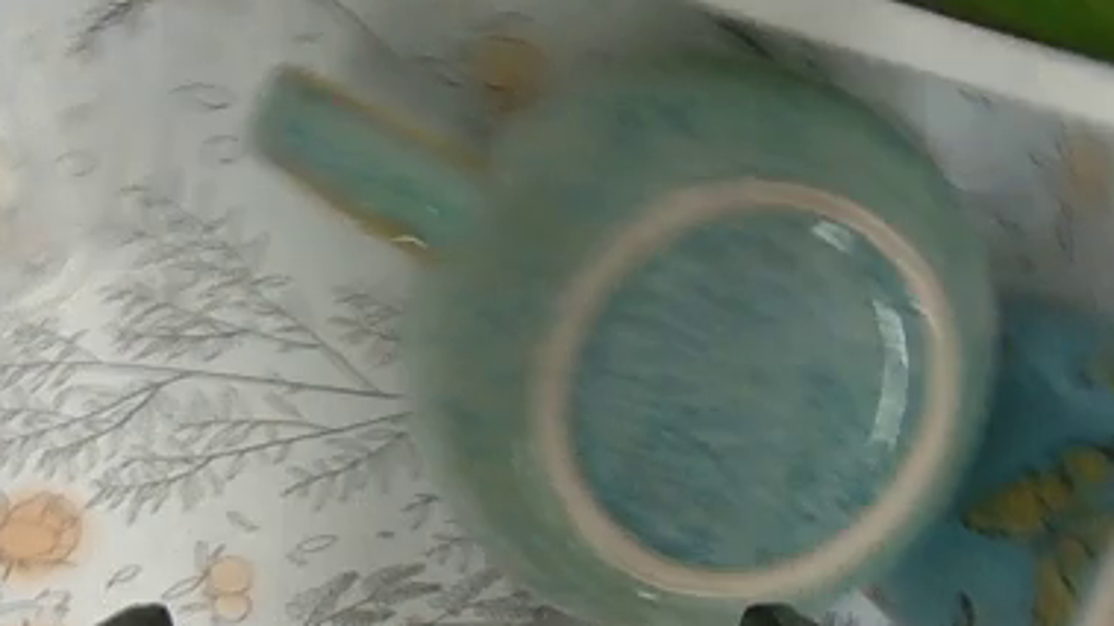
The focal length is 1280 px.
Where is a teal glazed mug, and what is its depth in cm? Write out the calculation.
Position in the image: (695, 339)
Edges: (405, 356), (993, 343)
Span in pixels = √((993 - 405)² + (356 - 343)²) = 588 px
Actual span ≈ 10.0 cm
Depth = focal length × actual span / span in pixels = 1280 × 10.0 / 588 = 21.8 cm
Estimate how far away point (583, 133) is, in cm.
20.6
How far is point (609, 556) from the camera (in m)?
0.21
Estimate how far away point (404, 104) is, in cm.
27.1
